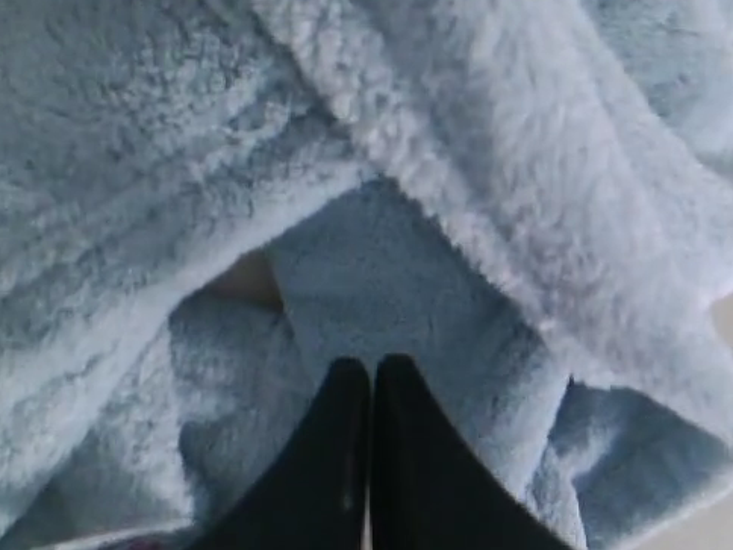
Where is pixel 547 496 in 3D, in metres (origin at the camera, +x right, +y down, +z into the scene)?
(0.042, 0.051, 0.179)

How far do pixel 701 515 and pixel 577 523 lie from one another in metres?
0.075

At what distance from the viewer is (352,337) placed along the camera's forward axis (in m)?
0.160

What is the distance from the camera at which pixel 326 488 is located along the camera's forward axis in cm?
8.1

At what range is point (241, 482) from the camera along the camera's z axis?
176mm

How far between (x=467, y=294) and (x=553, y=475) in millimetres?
59

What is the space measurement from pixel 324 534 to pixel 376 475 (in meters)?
0.031

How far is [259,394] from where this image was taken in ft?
0.576

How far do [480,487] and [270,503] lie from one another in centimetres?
2.2

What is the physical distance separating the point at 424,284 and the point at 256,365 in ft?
0.158

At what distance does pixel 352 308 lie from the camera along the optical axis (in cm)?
15.8

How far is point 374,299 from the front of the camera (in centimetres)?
15.6

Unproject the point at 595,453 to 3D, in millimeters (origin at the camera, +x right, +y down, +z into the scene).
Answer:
(57, 44, 190)

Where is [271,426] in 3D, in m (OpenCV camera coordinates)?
(-0.022, 0.034, 0.176)

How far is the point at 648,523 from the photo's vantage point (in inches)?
7.66

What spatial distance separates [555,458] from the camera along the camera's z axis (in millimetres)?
184

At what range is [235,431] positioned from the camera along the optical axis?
0.576 feet

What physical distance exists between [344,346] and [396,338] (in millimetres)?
12
